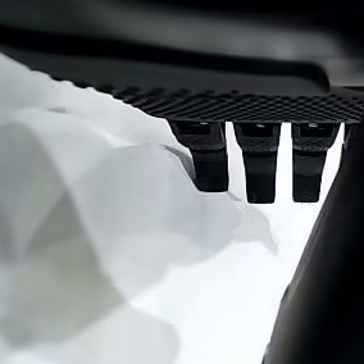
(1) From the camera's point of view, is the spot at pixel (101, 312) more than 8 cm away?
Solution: Yes.
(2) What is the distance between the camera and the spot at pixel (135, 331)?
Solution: Roughly 14.7 cm from the viewpoint.
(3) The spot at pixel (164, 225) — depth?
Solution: It's 15.9 cm away.
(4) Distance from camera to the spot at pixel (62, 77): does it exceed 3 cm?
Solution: Yes.
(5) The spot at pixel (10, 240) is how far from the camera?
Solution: Around 14.0 cm.
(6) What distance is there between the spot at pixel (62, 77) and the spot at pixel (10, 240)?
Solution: About 7.9 cm.
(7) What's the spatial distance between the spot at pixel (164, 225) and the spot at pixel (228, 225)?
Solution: I get 3.7 cm.
